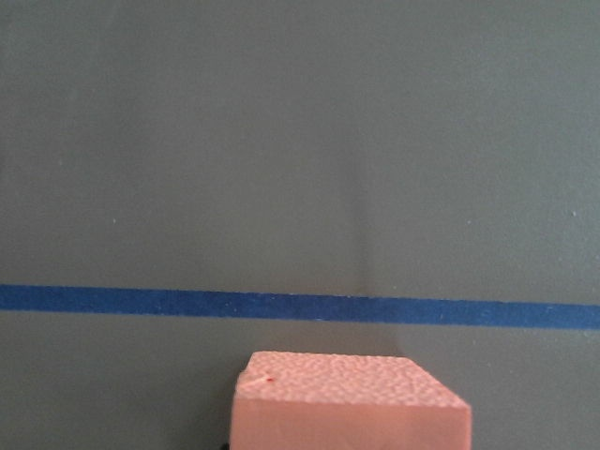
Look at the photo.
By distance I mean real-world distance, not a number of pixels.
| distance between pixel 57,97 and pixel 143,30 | 0.044 m. |
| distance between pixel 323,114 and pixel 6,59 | 0.132 m. |
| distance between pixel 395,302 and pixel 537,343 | 0.057 m. |
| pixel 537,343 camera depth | 0.169 m. |
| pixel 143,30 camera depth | 0.179 m. |
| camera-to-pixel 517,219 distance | 0.173 m. |
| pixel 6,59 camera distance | 0.177 m. |
